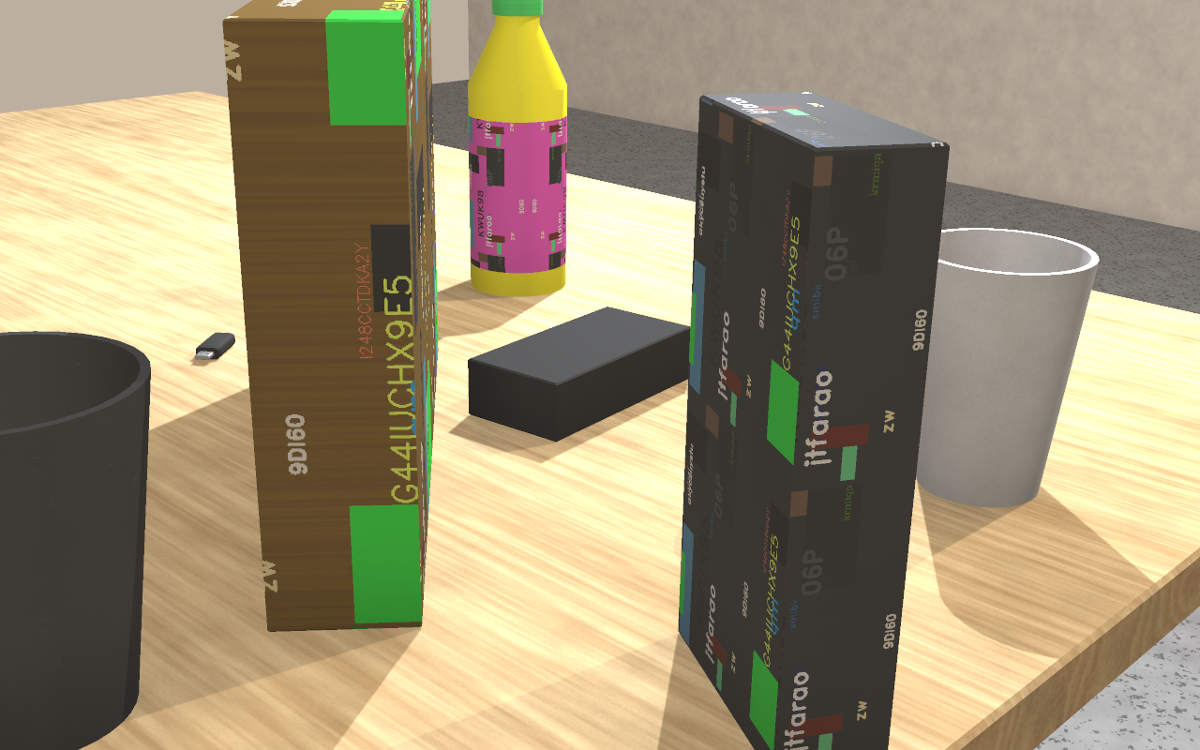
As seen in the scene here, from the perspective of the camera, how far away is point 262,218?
0.435 meters

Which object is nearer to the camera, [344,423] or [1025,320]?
[344,423]

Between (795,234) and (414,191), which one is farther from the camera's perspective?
(414,191)

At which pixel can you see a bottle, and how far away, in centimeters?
(517, 158), 83.1 centimeters

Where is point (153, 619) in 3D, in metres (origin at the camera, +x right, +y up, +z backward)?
(-0.156, -0.085, -0.492)

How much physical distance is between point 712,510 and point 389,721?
120 millimetres

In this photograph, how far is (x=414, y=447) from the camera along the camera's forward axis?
46.5 centimetres

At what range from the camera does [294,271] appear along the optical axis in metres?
0.441

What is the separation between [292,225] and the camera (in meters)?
0.436

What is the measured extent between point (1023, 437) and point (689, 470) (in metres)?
0.182

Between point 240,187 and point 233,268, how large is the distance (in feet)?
1.621

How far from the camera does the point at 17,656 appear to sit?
396 millimetres

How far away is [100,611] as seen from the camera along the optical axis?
408 mm

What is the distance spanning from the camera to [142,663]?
465mm

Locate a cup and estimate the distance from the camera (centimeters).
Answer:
(999, 361), 55.9 centimeters

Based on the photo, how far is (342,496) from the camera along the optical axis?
469 mm

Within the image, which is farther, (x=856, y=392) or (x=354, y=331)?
(x=354, y=331)

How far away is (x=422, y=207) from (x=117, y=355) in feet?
0.510

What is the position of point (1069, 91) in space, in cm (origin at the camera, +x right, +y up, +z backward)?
(136.5, 82.5, -409.6)
